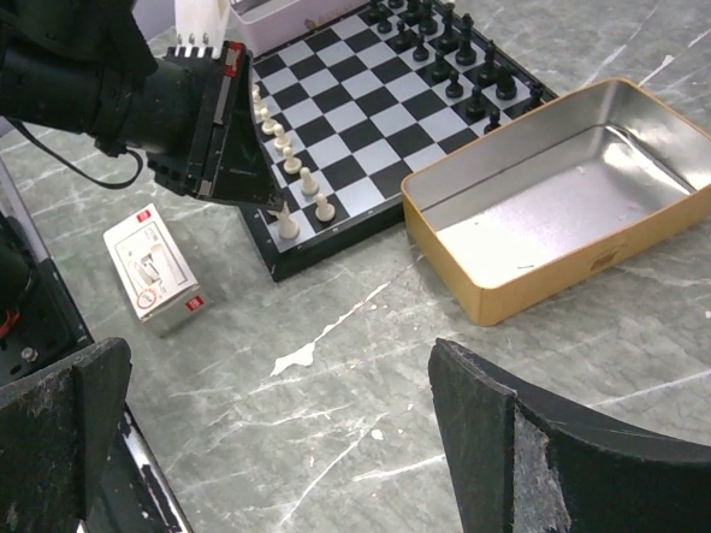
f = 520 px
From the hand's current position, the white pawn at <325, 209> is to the right.
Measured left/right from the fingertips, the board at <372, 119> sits 7.2 cm to the right.
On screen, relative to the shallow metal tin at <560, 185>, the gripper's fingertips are lower.
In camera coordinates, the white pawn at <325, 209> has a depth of 42.3 cm.
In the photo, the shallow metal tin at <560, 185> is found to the right of the gripper.
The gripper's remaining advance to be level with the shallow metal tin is 23.9 cm.
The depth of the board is 47.4 cm.
